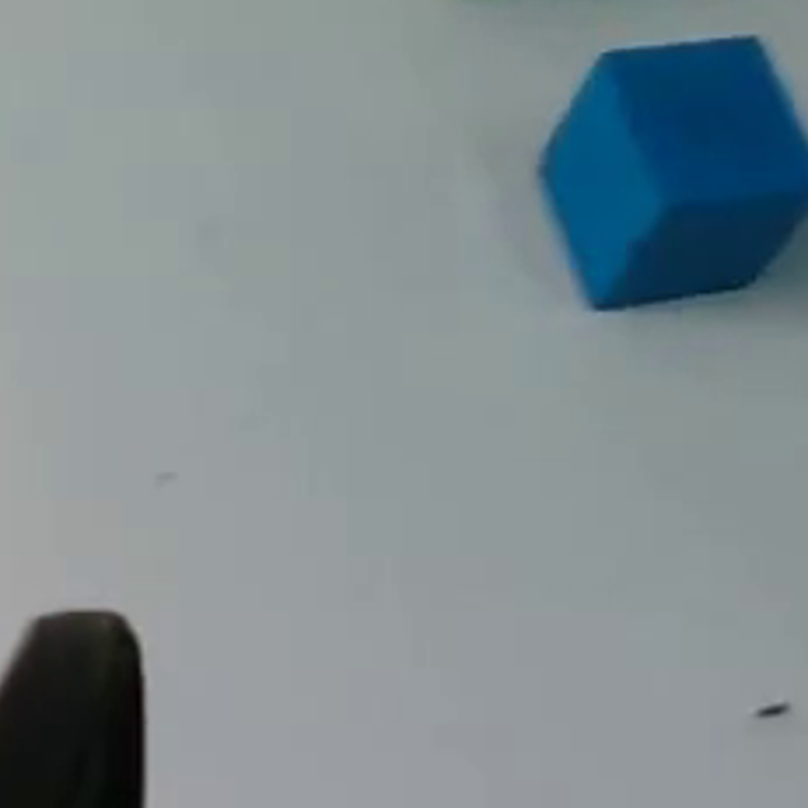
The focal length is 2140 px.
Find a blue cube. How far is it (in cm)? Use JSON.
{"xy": [680, 162], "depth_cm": 54.6}
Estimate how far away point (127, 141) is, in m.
0.576
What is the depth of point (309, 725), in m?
0.489
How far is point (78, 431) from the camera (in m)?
0.521
